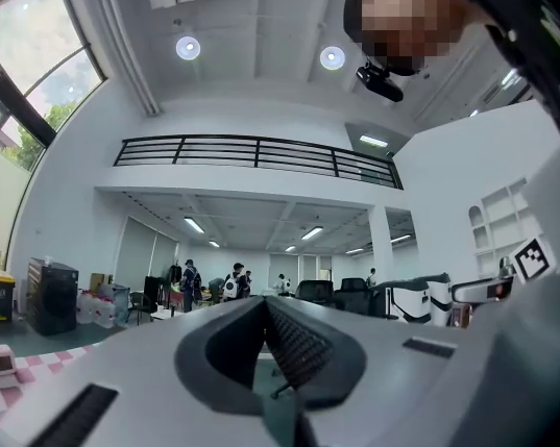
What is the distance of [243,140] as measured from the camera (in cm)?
267.6

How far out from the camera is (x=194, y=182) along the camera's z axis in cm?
207.6

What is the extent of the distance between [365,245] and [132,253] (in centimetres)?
756.5

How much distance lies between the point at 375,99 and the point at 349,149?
9.166ft

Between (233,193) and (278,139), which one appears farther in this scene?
(278,139)

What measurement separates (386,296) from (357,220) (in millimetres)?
2359

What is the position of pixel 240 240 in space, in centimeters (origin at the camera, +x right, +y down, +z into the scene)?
(-145.4, 62.5, 563.9)

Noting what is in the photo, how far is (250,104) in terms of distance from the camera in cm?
301.9

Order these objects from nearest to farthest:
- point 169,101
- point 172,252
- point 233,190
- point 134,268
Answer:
1. point 233,190
2. point 169,101
3. point 134,268
4. point 172,252

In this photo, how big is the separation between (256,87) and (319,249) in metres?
5.810

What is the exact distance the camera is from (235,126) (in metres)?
2.828

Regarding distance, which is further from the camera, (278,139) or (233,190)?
(278,139)

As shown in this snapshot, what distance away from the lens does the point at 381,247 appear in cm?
231.8

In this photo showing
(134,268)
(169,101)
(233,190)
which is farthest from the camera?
(134,268)

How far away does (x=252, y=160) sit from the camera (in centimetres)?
254.9

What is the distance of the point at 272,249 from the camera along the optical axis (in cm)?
623.0

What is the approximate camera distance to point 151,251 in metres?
3.899

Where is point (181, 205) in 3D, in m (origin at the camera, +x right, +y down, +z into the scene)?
(-2.196, -0.399, 3.111)

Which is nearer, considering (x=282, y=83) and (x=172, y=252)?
(x=282, y=83)

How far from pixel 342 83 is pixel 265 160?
12.418ft

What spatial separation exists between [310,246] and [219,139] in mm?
4860

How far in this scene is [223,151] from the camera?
253.2 centimetres

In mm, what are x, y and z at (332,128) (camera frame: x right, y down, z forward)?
(1250, -2180, 3266)
